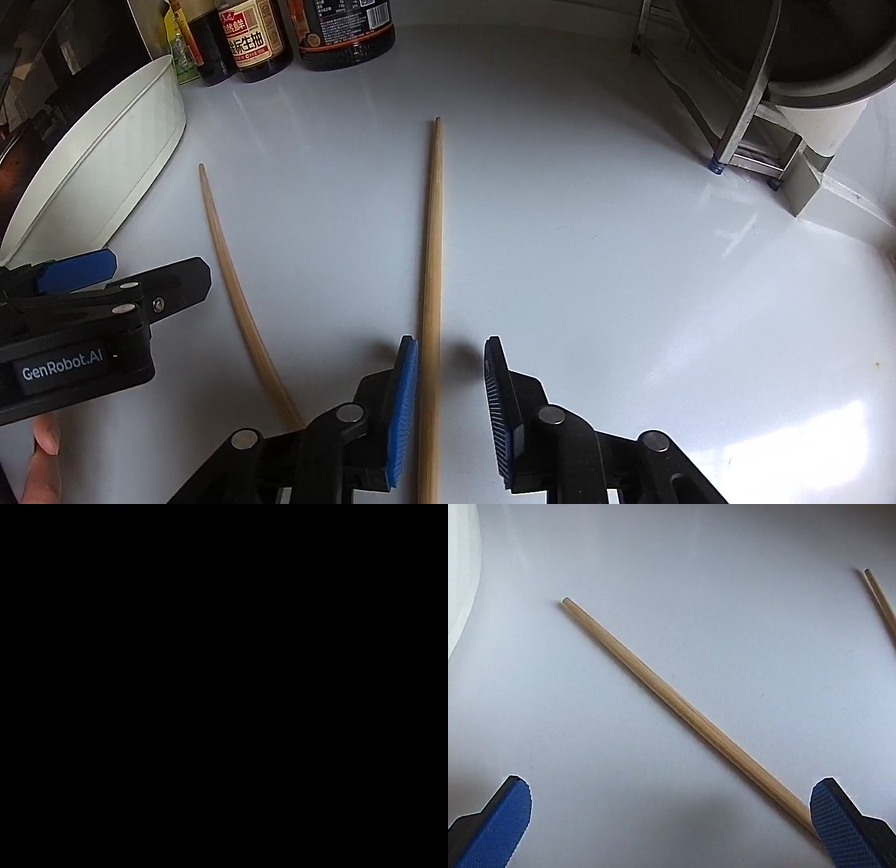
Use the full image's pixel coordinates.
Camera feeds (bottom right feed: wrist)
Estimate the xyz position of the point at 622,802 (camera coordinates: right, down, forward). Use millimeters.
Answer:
(-20, 47, 140)

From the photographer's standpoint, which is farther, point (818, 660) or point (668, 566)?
point (668, 566)

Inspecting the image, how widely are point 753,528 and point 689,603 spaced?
0.09m

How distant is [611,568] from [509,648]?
0.07 metres

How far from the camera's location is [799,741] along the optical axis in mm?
154

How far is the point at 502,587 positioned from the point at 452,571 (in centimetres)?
5.6

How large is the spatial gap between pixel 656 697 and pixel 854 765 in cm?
9.8

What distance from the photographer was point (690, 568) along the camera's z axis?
0.20 metres

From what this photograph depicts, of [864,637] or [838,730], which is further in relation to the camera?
[864,637]

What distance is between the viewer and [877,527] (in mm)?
238

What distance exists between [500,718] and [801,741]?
0.14 metres

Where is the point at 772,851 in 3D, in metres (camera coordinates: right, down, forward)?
(0.041, 0.067, 0.131)

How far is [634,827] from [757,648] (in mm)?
103

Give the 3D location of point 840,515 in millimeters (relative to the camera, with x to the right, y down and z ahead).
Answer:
(134, -135, 240)

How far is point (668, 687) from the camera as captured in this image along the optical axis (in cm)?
16.2

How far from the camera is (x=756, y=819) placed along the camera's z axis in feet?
0.45

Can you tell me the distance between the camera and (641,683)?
0.544ft

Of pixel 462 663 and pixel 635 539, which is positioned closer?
pixel 462 663

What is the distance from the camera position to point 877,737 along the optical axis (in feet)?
0.51

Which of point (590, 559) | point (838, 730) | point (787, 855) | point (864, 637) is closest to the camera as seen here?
point (787, 855)

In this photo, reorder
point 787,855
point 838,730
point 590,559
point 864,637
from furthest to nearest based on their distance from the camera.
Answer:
1. point 590,559
2. point 864,637
3. point 838,730
4. point 787,855

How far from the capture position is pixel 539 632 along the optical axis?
0.18 m

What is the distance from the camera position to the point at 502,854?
3.41 inches
